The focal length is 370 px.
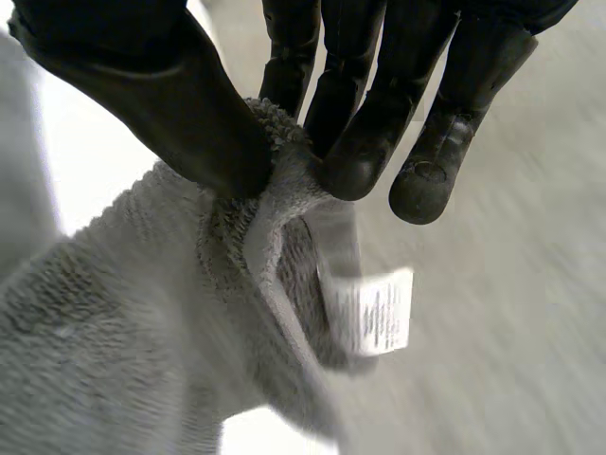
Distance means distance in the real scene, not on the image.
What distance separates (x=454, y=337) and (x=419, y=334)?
0.160 feet

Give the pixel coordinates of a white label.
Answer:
(373,308)

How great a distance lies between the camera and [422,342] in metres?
0.553

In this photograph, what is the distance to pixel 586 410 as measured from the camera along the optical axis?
467 millimetres

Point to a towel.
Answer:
(123, 360)

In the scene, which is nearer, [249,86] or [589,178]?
[589,178]

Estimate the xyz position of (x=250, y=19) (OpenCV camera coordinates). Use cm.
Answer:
(-10.3, -42.8, 77.4)

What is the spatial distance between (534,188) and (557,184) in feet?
0.091

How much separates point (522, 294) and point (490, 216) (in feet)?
0.380

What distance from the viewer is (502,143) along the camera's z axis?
551 millimetres

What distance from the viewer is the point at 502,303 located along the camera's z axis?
0.520 meters

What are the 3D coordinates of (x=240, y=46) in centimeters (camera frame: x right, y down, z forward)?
(-12.2, -37.0, 77.4)

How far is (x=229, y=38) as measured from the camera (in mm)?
790

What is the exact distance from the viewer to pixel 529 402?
49.1 cm

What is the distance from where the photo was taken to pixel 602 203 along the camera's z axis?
489 millimetres

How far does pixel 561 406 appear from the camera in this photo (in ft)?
1.566

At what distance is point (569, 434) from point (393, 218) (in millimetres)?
361

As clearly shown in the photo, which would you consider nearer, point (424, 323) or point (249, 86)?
point (424, 323)
